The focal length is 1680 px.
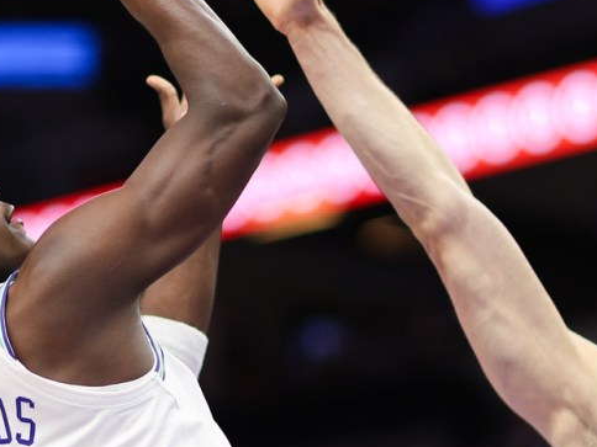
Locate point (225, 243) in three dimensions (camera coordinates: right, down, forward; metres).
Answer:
(-0.97, 0.26, 22.44)

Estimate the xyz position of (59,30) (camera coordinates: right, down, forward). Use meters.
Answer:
(-2.90, -2.35, 20.53)

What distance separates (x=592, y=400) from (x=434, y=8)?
15.6 meters

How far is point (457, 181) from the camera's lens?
12.4 feet

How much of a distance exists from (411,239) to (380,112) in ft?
62.5

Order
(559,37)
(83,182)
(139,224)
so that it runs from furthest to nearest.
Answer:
(83,182) → (559,37) → (139,224)

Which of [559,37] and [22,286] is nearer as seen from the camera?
[22,286]

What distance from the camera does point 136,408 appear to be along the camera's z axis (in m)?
3.43

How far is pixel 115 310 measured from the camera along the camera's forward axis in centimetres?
334

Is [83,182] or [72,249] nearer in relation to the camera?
[72,249]

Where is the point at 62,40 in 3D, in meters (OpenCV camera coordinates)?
(-2.88, -2.24, 20.63)

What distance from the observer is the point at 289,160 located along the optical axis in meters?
16.8

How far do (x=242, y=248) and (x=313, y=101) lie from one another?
16.9 feet

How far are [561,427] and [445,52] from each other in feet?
44.4

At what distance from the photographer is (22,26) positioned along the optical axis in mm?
20403

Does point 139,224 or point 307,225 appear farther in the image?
point 307,225

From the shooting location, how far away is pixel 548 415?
369cm

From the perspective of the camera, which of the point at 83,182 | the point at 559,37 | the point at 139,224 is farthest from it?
the point at 83,182

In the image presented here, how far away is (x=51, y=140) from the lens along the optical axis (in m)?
22.0

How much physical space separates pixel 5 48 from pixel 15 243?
17087 mm

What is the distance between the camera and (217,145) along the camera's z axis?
3.38 metres

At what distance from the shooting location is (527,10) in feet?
55.5

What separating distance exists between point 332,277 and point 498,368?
20.2m
